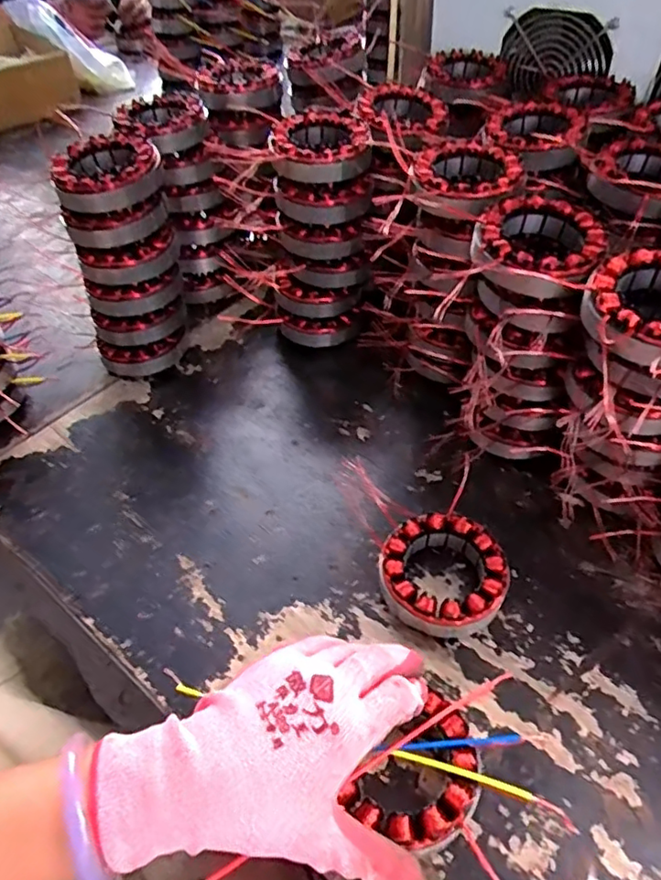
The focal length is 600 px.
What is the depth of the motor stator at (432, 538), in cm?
42.5
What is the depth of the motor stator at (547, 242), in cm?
41.3
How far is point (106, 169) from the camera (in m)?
0.48
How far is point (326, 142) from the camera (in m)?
0.51
